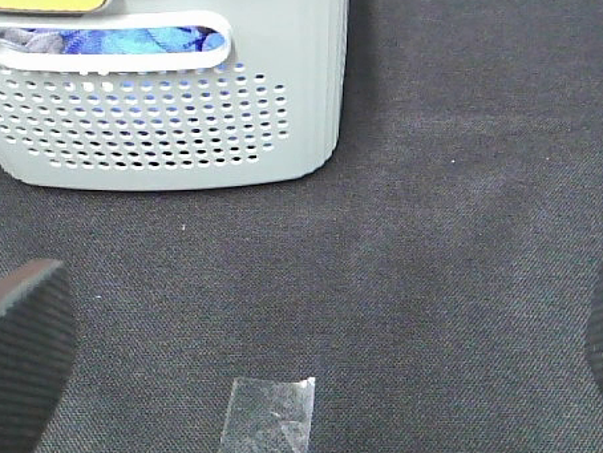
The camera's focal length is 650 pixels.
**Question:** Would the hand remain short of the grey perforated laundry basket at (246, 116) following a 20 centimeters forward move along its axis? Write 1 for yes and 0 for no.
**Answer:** 1

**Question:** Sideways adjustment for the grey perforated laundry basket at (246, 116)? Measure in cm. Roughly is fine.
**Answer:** 5 centimeters left

